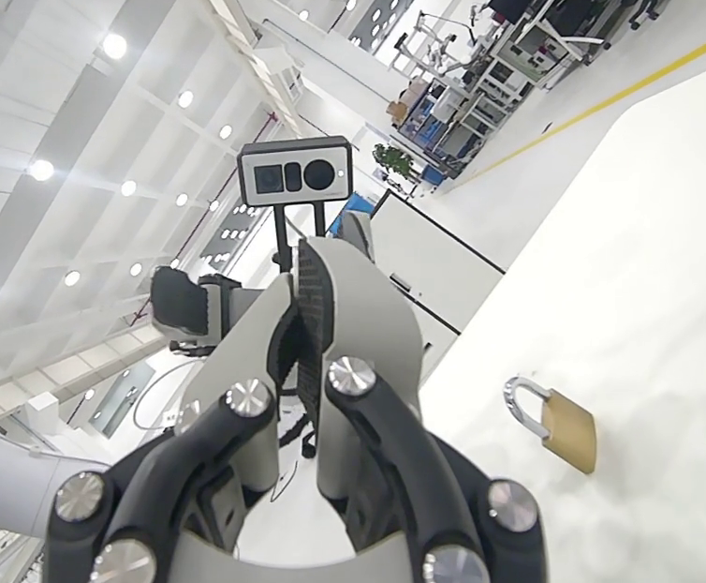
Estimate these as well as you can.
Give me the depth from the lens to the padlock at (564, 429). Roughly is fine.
30 cm
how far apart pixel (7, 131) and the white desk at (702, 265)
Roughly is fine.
449 cm
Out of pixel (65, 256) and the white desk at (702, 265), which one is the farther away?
pixel (65, 256)
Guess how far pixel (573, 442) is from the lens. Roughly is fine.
29 cm
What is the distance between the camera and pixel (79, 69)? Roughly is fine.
351 cm
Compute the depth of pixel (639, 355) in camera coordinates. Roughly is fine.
32 cm
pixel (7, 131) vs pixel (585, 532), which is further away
pixel (7, 131)
